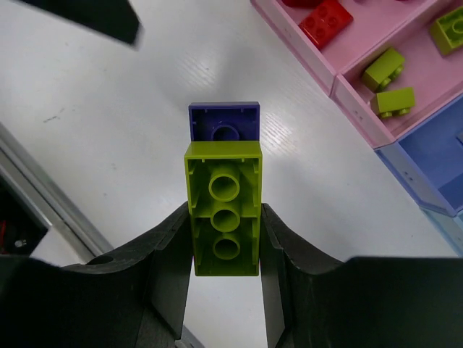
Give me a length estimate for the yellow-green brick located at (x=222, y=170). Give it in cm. 6.4 cm
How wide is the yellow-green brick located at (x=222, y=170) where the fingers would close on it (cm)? 3.1 cm
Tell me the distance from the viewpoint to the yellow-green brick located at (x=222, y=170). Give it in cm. 11.8 cm
